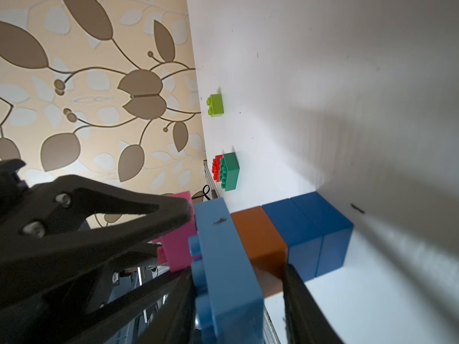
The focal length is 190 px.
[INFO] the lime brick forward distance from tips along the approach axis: 10.6 in
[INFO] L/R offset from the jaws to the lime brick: left 1.4 in
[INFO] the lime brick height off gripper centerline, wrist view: up 1.3 in
